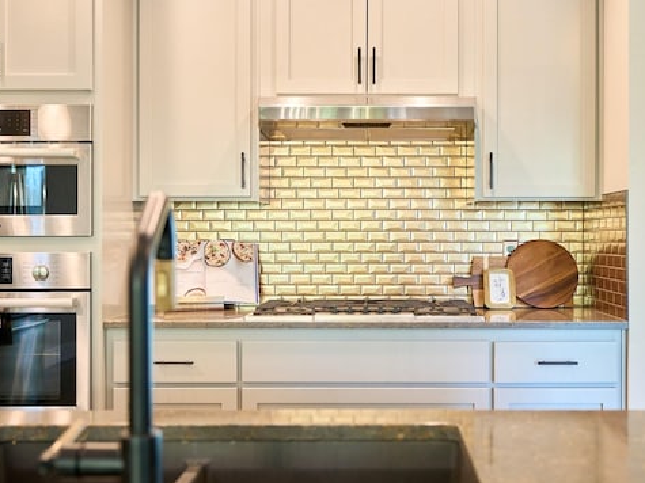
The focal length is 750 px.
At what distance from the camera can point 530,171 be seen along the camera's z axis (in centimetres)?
301

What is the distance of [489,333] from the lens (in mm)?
2673

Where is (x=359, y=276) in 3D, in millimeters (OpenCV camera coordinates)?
(162, 153, 3327)

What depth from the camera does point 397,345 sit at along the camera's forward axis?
2.68 m

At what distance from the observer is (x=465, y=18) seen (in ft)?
9.89

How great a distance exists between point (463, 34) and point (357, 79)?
1.51 ft

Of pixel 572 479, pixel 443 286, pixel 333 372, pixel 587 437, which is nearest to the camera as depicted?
pixel 572 479

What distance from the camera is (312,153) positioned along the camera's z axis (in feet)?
10.9

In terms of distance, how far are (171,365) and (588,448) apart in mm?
1837

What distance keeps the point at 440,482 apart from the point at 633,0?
2136 mm

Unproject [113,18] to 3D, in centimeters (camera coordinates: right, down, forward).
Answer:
(-78, -83, 283)

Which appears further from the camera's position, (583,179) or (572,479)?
(583,179)

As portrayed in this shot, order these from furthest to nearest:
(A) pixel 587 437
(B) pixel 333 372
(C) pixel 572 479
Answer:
(B) pixel 333 372 > (A) pixel 587 437 > (C) pixel 572 479

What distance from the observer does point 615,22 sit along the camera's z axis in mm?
2841

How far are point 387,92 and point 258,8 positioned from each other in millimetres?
614

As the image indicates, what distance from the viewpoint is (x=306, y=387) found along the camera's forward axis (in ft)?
8.83

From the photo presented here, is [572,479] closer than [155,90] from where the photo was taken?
Yes

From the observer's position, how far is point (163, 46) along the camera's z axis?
304 cm

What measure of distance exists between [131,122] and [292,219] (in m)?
0.79

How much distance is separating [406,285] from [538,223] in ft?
2.10

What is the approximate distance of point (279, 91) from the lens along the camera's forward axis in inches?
119

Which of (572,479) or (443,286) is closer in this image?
(572,479)

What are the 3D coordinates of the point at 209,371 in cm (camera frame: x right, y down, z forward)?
(-40, 47, 270)
